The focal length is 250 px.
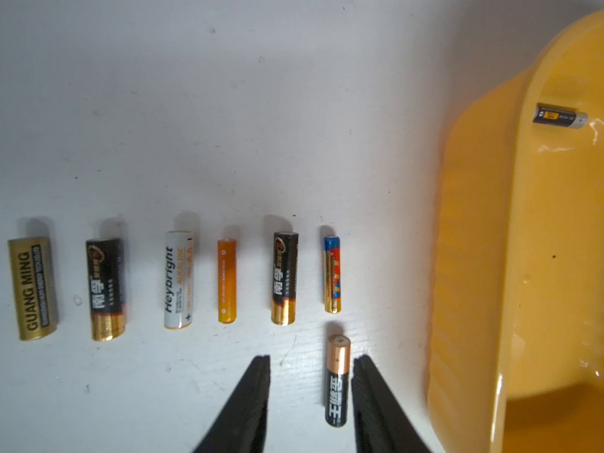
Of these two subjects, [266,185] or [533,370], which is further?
[533,370]

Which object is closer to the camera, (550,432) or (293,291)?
(293,291)

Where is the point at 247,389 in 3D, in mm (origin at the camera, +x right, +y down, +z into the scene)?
(-16, 46, 77)

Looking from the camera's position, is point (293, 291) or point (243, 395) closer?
point (243, 395)

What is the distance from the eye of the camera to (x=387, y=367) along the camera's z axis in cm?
16.7

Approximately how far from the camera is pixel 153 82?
140 millimetres

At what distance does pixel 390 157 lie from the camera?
155 mm

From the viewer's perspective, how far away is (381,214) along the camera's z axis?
0.158 meters

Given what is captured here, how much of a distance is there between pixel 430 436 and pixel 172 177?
0.231 metres

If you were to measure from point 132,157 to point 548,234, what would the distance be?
0.874 ft

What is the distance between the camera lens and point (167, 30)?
13.8 cm

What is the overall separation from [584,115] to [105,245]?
0.292 metres

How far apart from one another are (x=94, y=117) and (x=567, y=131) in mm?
289

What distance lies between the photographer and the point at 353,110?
0.494ft

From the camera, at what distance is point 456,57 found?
154mm

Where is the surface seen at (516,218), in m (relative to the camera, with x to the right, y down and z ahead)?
(0.085, -0.003, 0.096)

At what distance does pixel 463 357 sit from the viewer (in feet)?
0.415

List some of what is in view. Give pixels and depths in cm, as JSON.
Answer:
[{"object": "copper-and-black battery", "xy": [337, 380], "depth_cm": 15.1}]
